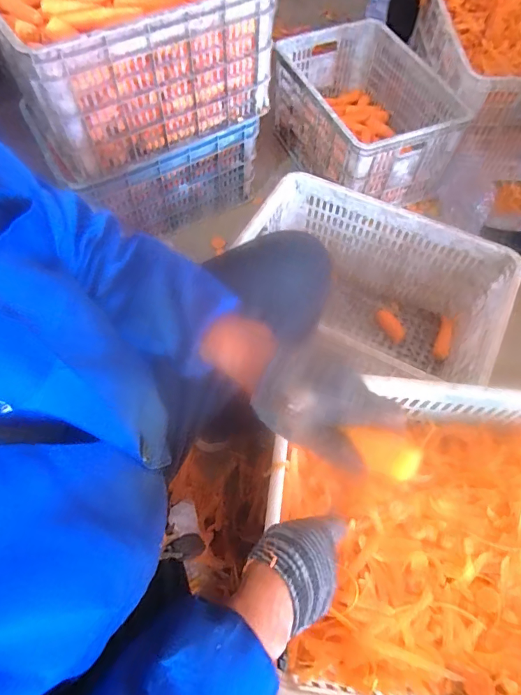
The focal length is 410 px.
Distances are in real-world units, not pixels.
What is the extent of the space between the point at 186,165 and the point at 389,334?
0.670 meters

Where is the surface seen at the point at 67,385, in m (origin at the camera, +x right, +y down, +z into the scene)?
(-0.120, 0.023, 0.252)

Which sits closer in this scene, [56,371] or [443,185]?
[56,371]

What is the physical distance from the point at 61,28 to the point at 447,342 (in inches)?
41.41

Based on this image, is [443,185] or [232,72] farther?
[443,185]

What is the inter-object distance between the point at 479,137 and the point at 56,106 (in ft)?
3.584

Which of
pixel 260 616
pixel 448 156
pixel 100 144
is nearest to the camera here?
pixel 260 616

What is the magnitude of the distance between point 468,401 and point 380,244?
0.452 metres

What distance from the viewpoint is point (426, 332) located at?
105.6 centimetres

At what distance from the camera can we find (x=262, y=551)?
0.409 meters

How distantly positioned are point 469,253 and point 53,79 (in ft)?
2.839

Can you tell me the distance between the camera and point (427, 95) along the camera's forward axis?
3.928ft

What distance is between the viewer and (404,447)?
1.025 feet

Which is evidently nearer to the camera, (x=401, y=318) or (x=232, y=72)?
(x=232, y=72)

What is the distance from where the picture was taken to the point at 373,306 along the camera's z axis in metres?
1.074

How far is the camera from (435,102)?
117.6 cm

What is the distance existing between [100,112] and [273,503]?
80.0 centimetres

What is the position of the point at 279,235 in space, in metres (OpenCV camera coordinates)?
(0.025, -0.155, 0.571)

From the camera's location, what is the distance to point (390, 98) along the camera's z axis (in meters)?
1.308

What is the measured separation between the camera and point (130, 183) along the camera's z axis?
97.7 cm

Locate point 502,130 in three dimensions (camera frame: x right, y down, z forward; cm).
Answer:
(70.2, -63.2, 121.0)

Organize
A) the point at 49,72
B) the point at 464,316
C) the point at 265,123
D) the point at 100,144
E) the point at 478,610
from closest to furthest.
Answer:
the point at 478,610, the point at 49,72, the point at 100,144, the point at 464,316, the point at 265,123

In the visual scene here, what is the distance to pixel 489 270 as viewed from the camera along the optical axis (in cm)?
87.7
